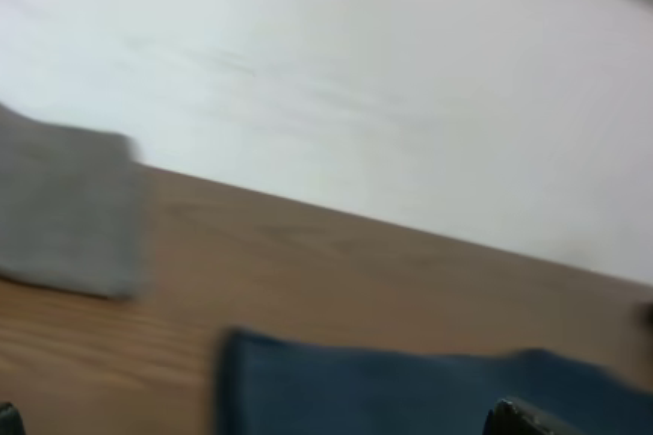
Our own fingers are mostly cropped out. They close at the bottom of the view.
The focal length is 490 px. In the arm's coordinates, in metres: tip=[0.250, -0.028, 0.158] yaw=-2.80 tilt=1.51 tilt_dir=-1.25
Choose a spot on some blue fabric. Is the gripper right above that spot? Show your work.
Blue fabric: at (348, 425)
Where the gripper would land: below the image
Offset right in the image ≈ 0.123 m
Offset up in the image ≈ 0.166 m
Image right, in the arm's axes = (cos(yaw), sin(yaw)) = (cos(-2.80), sin(-2.80)) = (-0.942, -0.335)
Image up, in the arm's axes = (-sin(yaw), cos(yaw)) = (0.335, -0.942)
Move = offset right · image right + offset up · image up = 0.123 · (-0.942, -0.335) + 0.166 · (0.335, -0.942) = (-0.060, -0.198) m
Goal = tip + move = (0.250, -0.028) + (-0.060, -0.198) = (0.190, -0.226) m
Distance to move = √((-0.060)² + (-0.198)²) = 0.207 m
Lined up (within 0.02 m)? 0.207 ≥ 0.02, so no
